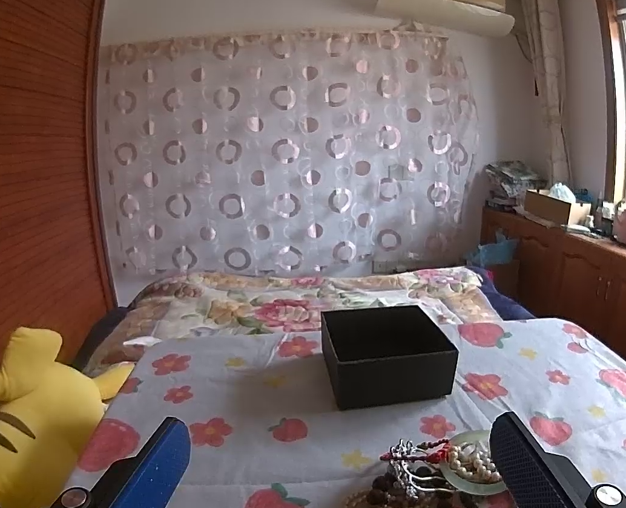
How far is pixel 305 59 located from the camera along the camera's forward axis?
2002 millimetres

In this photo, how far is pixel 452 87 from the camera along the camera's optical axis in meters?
2.10

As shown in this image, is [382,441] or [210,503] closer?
[210,503]

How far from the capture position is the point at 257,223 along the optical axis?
2.21 m

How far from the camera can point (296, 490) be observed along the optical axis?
0.25m

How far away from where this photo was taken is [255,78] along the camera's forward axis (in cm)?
200.1

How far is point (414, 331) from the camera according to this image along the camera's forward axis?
455 mm

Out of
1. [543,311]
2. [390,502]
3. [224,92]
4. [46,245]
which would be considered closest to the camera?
[390,502]

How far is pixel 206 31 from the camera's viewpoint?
6.278ft

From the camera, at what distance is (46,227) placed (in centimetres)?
87.0

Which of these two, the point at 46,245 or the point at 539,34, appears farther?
the point at 539,34

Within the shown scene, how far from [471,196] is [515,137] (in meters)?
0.57

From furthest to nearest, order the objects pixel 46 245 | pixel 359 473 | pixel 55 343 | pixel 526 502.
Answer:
pixel 46 245
pixel 55 343
pixel 359 473
pixel 526 502

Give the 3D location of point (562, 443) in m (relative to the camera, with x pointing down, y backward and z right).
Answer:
(0.174, -0.265, 0.240)

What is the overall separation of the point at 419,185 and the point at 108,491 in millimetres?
2322

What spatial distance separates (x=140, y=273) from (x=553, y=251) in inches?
94.16

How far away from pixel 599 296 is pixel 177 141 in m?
2.34

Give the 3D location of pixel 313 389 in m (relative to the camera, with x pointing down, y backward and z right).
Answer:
(0.148, -0.389, -0.001)

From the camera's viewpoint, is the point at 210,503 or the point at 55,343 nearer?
the point at 210,503

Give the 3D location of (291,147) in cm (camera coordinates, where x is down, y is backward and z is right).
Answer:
(-62.7, -212.2, -13.0)

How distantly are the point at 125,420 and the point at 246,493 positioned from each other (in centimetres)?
17.2

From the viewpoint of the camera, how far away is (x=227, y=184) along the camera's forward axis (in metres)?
2.13

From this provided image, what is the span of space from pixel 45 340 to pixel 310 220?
1808 mm
